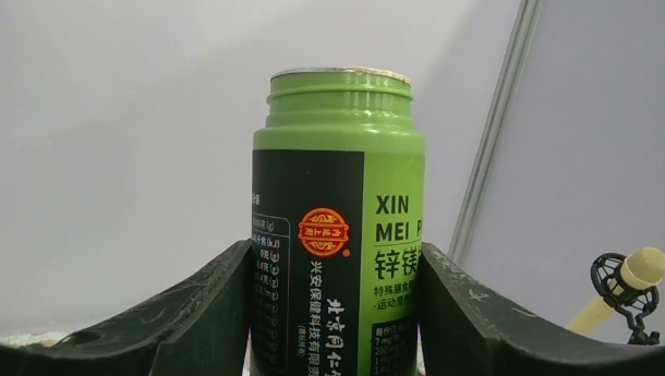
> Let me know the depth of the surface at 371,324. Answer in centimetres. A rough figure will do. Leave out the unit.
12
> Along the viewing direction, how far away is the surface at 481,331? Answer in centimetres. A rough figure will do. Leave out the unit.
8
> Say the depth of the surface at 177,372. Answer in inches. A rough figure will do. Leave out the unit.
3
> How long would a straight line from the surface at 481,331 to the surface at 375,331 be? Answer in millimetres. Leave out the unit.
41
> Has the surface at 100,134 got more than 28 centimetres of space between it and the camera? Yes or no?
yes
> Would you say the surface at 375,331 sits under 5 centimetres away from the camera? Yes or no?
no
